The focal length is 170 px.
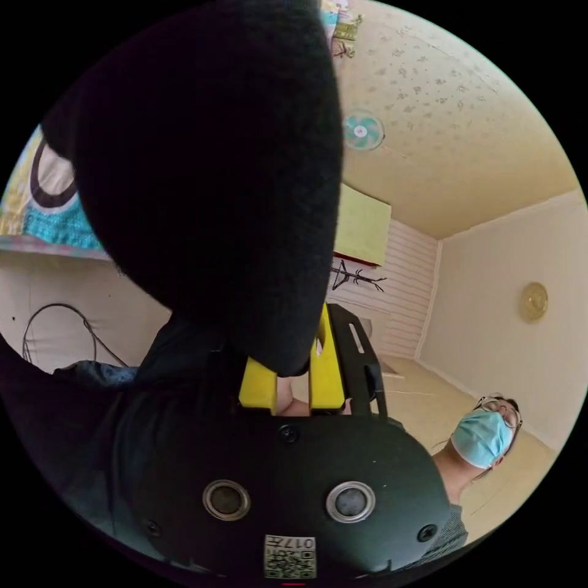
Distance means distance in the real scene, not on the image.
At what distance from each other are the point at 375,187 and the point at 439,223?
4.301 ft

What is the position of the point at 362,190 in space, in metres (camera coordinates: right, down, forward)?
(1.006, -1.666, 2.210)

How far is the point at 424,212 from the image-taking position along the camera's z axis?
82.95 inches

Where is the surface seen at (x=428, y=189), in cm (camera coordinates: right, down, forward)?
(177.5, -147.9, 162.2)

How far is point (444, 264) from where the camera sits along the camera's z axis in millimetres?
2488

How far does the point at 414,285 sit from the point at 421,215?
1.244 meters

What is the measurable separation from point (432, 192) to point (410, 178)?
1.309ft

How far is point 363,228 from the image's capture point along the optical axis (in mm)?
2327

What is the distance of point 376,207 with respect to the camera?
228.8 centimetres

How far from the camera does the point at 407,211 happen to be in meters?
2.279

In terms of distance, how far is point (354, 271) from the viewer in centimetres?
266.3

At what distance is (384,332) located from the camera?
2.726 m

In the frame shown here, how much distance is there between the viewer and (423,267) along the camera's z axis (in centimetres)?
269.1

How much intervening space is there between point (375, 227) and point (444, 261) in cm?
165.4

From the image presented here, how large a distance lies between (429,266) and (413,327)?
48.10 inches

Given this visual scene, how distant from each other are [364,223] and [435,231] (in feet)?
5.095

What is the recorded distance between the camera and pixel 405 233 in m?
2.649

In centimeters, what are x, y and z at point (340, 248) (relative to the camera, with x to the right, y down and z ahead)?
(63.6, -73.2, 235.2)
